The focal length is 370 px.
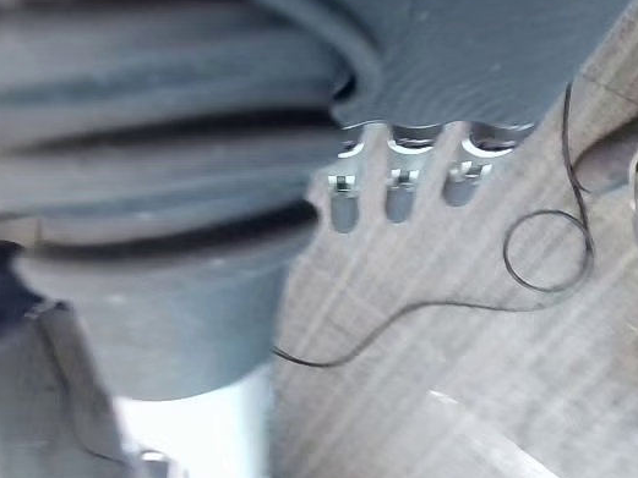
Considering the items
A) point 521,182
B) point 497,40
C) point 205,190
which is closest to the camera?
point 205,190

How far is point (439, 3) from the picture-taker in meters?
0.071

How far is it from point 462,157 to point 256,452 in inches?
5.73

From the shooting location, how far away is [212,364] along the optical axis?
0.311ft

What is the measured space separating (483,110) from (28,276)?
0.360 feet

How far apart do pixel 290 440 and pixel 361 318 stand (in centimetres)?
37.1

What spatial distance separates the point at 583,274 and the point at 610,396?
0.217m

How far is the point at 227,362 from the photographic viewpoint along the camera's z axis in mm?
96

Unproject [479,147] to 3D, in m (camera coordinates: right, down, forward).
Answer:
(0.061, -0.034, 0.144)

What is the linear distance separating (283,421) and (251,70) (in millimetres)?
892

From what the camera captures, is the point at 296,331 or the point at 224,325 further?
the point at 296,331

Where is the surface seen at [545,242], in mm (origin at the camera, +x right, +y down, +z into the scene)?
(350, 7, 577)

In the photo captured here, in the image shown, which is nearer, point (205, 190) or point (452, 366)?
point (205, 190)

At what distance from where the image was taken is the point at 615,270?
0.555 meters

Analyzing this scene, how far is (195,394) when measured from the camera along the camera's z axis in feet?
0.330

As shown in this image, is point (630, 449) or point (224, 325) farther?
point (630, 449)

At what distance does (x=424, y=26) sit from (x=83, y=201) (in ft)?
0.223

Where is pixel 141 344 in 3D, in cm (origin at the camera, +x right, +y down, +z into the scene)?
(-4.2, 2.5, 8.6)

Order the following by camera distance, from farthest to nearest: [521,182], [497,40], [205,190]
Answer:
1. [521,182]
2. [497,40]
3. [205,190]

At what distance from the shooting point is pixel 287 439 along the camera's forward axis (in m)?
0.827

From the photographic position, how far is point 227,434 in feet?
0.369

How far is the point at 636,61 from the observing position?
1.658 feet

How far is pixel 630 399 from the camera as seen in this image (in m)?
0.578
